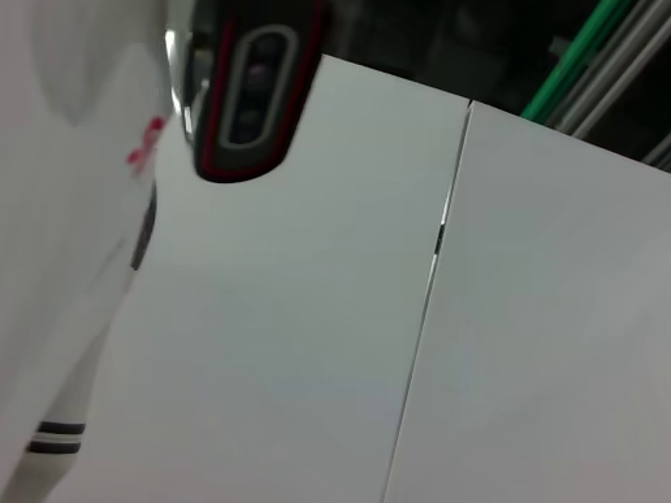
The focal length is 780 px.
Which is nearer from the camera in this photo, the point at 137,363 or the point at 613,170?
the point at 137,363

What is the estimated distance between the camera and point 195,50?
320mm

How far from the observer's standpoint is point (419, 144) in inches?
40.32

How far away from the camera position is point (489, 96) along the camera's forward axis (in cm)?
343.1

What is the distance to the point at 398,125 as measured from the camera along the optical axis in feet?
3.378

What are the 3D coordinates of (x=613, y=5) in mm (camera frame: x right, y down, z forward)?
(906, -802, 2581)

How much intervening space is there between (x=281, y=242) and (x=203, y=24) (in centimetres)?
62.6

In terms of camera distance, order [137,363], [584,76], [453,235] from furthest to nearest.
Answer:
[584,76], [453,235], [137,363]

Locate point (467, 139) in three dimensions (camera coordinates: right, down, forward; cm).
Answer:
(17.5, -14.9, 104.4)

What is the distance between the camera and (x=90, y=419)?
0.807 metres

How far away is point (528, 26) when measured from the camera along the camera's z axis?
10.480 ft

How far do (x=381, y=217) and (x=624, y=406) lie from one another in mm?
377

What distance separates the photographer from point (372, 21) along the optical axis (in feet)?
10.897

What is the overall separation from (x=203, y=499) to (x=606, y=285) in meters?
0.564

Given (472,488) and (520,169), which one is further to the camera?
(520,169)

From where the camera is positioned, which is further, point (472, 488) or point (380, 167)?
point (380, 167)

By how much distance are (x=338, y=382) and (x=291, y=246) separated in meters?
0.171

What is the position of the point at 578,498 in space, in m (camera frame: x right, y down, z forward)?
(0.278, 0.284, 0.889)

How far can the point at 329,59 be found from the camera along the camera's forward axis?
1.049m

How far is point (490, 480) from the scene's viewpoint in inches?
34.31

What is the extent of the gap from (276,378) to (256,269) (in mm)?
130

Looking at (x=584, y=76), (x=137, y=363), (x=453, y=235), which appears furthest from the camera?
(x=584, y=76)

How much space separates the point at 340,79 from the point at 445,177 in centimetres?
18.9
